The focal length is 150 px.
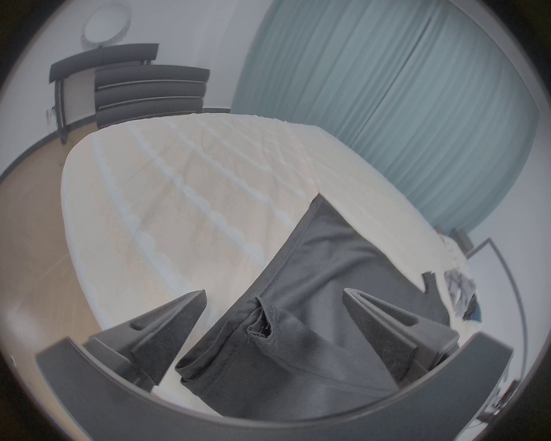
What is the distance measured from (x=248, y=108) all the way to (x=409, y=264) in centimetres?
225.1

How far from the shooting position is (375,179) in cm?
73.1

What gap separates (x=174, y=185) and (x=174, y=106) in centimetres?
182.7

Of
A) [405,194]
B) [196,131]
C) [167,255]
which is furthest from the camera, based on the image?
[405,194]

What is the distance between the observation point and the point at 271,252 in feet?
0.547

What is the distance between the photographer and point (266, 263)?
156 mm

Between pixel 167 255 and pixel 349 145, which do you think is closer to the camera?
pixel 167 255

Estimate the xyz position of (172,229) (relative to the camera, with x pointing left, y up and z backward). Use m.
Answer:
(0.104, -0.008, -0.134)

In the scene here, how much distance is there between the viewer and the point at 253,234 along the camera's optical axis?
17.1 cm

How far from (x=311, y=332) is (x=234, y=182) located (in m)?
0.213

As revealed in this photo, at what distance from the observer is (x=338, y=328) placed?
13.4 cm

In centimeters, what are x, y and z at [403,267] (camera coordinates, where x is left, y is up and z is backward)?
(-29.6, -10.6, -26.6)

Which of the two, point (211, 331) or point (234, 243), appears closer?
point (211, 331)

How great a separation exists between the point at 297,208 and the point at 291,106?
172.3 centimetres

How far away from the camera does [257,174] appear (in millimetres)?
253

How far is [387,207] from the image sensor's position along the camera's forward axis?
1.572 ft

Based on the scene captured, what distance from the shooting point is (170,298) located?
0.325 ft

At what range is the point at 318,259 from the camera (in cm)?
18.2

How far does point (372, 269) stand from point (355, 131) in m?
1.495

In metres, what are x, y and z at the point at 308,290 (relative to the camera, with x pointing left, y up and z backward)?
(-0.037, -0.076, -0.151)

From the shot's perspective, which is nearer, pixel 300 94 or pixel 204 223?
pixel 204 223

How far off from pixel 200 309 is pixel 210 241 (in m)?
0.073

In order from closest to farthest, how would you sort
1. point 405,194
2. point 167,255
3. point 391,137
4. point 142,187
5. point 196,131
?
point 167,255 < point 142,187 < point 196,131 < point 391,137 < point 405,194
